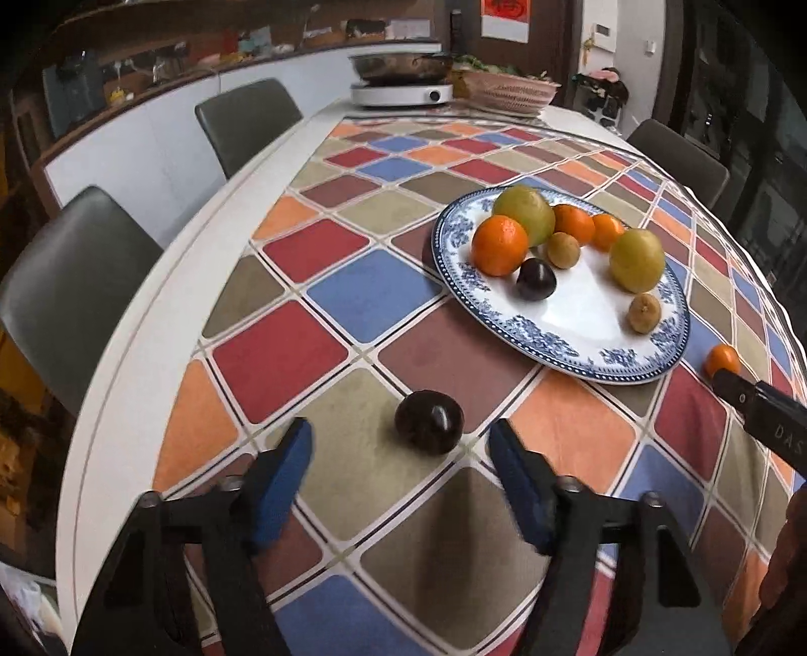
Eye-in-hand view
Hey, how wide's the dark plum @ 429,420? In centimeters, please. 3.0 cm
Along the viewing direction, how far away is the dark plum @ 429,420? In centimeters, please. 12.4 cm
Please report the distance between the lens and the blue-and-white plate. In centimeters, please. 17.0 cm
